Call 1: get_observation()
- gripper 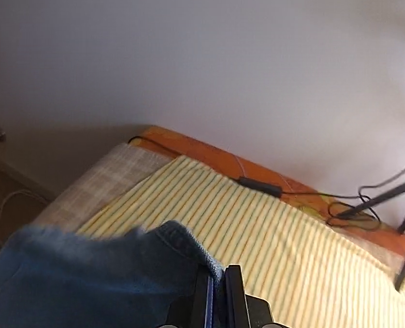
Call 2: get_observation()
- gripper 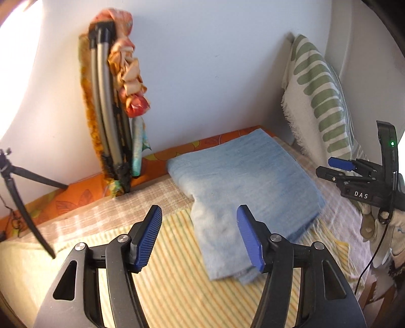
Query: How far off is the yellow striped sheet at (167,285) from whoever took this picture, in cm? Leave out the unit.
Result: 17.0
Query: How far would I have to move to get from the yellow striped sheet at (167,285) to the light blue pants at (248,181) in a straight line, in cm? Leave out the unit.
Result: 22.5
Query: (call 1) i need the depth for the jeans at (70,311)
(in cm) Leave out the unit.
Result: 20.7
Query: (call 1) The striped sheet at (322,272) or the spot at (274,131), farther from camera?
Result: spot at (274,131)
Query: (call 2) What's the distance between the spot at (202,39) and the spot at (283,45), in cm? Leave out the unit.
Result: 34.5
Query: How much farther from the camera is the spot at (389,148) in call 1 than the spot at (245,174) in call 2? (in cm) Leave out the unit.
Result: 10.5
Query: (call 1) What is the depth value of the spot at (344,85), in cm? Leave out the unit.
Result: 38.5
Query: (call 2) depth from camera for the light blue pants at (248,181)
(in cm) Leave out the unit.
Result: 28.3
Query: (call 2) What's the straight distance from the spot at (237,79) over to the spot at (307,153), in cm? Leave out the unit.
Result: 35.3
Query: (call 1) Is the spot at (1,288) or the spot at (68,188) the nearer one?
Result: spot at (1,288)
